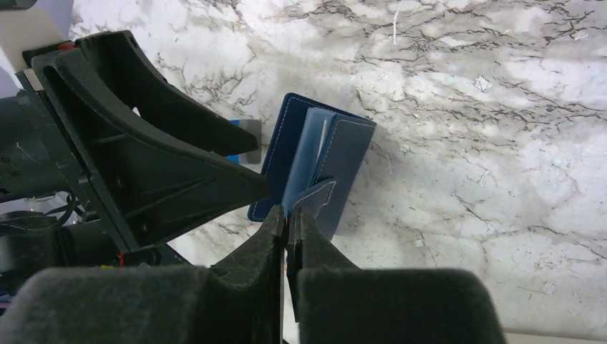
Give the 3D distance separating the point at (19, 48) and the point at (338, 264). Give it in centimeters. Estimated: 16.9 cm.
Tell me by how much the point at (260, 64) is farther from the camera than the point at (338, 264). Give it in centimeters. By about 22.8 cm.
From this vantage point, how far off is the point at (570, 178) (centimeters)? Roughly 19.0 cm from the viewpoint.
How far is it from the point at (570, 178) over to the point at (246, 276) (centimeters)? They're about 21.6 cm apart.
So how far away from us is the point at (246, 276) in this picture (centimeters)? About 6.8 cm from the camera.
